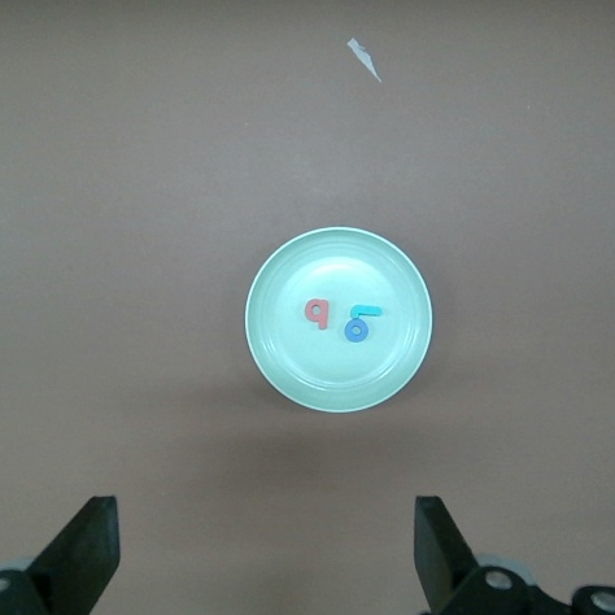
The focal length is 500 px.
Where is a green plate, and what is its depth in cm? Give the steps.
Pixel: (340, 318)
Edges: (273, 254), (404, 384)
Apparent size = √((404 - 273)² + (384 - 254)²) = 185 px
Real size ≈ 19.7 cm
Distance from the camera = focal length · real size / apparent size = 500 · 19.7 / 185 = 53.2 cm
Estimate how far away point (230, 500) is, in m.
0.579
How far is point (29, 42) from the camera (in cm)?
53.7
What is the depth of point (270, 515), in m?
0.580
